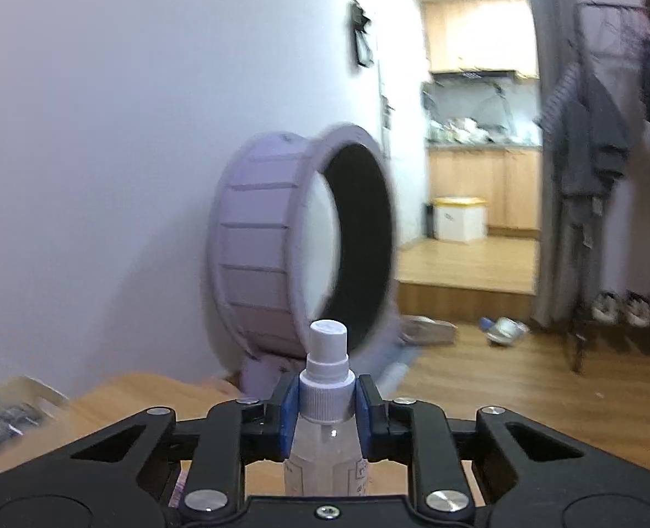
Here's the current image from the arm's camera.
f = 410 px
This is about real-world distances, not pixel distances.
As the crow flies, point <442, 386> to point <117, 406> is 121 centimetres.
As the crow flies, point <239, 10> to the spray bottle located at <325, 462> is 157 centimetres.
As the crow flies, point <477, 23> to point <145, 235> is 345 centimetres.
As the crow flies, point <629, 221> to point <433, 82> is 254 centimetres.
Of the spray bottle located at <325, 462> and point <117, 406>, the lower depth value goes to the spray bottle located at <325, 462>.
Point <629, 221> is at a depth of 145 centimetres.
